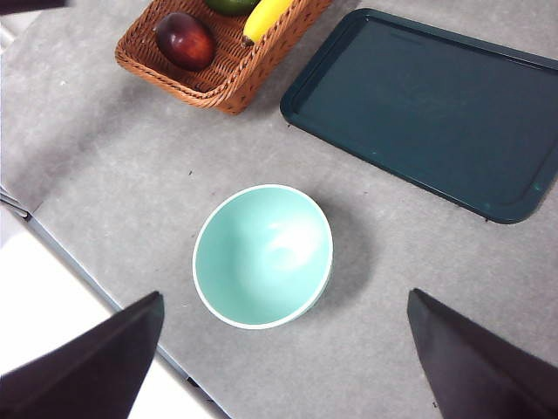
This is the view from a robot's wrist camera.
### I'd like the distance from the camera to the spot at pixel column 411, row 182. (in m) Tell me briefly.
Depth: 0.358 m.

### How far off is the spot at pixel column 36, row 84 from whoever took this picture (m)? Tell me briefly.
0.601 m.

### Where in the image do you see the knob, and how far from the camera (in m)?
This image doesn't seem to have a knob in it.

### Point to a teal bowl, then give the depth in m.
column 262, row 256, 0.374 m

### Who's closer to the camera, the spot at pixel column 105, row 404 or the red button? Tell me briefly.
I'd need a view that shows the red button, and this one doesn't.

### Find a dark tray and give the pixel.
column 418, row 110

